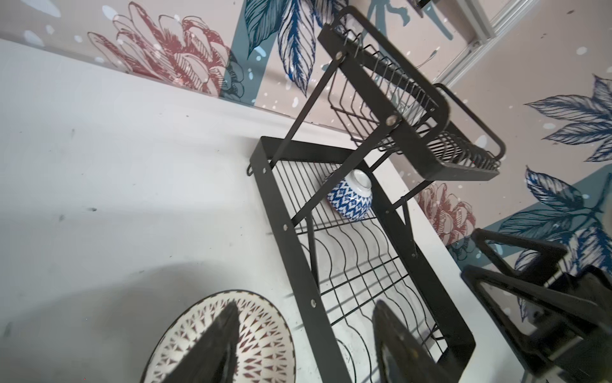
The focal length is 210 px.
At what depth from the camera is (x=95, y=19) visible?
0.344 metres

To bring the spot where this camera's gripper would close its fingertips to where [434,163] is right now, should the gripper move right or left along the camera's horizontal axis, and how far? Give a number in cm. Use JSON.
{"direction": "right", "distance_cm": 10.0}

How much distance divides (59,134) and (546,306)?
51.9cm

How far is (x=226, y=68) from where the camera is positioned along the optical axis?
47.5 cm

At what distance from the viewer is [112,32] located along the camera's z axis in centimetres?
36.2

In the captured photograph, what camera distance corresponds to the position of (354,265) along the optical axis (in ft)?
1.240

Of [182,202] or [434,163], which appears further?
[182,202]

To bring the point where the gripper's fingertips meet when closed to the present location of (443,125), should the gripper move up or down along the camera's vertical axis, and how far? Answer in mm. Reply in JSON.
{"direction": "up", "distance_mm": 94}

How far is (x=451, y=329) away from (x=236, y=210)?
432 mm

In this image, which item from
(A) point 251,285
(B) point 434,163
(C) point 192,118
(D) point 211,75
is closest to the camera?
(B) point 434,163

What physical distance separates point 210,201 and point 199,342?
0.907ft

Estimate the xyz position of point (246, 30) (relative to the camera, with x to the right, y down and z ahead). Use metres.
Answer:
(-0.117, -0.298, 0.436)

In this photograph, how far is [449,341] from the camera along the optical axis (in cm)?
39.2

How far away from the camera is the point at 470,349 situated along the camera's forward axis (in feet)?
1.165

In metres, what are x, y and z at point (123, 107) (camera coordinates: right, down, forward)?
(-0.283, -0.116, 0.334)

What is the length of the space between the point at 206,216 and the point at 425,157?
0.916 ft

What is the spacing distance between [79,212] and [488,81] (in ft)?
3.090

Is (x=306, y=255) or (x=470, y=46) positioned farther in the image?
(x=470, y=46)

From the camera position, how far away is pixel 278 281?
0.310m

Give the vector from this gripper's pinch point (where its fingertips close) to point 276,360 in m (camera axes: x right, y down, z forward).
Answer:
(-0.027, 0.101, 0.106)

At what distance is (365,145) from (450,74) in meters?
0.721

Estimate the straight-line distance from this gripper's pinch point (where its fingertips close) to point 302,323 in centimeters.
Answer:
23.4

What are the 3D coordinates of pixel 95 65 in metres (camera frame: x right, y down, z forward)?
(-0.342, -0.186, 0.349)

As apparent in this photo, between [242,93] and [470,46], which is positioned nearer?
[242,93]

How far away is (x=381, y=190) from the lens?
488mm

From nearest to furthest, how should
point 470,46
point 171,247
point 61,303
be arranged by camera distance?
point 61,303
point 171,247
point 470,46

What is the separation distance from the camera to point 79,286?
0.663 ft
